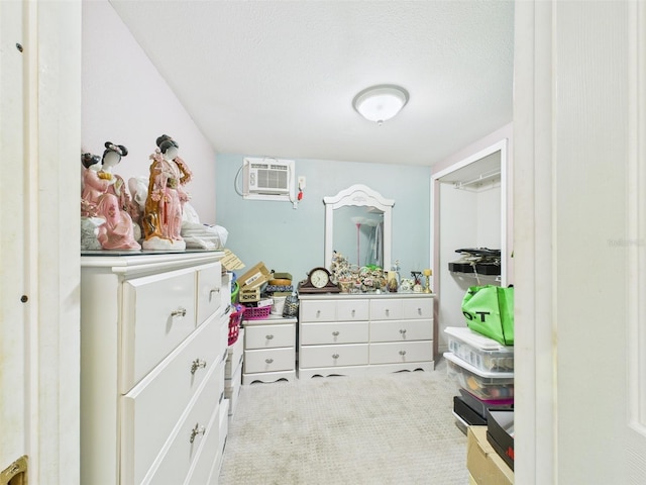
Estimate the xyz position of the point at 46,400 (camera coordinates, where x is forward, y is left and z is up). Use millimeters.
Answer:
(350, 397, -227)

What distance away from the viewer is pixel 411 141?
2.46 metres

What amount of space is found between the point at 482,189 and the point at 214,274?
336 cm

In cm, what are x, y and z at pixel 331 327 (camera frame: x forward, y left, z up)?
(248, -9, -87)

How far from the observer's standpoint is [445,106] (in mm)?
1837

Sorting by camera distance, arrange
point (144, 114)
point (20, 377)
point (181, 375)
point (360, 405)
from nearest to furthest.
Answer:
point (20, 377) → point (181, 375) → point (144, 114) → point (360, 405)

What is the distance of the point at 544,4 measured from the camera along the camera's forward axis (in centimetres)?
42

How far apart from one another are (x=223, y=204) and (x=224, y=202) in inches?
1.0

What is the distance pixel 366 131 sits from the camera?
7.34 feet

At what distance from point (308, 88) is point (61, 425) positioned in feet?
6.02

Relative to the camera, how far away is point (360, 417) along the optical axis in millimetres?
1858

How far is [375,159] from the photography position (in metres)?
2.94

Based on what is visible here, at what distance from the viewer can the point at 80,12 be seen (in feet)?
1.38

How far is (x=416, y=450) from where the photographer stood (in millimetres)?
1574

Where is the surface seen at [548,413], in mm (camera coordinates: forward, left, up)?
(419, -389, -295)

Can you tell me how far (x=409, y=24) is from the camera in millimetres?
1164

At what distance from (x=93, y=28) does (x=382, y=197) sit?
8.83 feet

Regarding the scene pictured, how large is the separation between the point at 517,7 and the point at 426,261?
2.93 metres

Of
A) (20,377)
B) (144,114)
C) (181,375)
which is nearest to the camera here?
(20,377)

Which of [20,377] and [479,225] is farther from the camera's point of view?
[479,225]

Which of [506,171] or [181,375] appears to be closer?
[181,375]

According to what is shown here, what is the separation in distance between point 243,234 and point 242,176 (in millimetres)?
677

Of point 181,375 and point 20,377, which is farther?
point 181,375
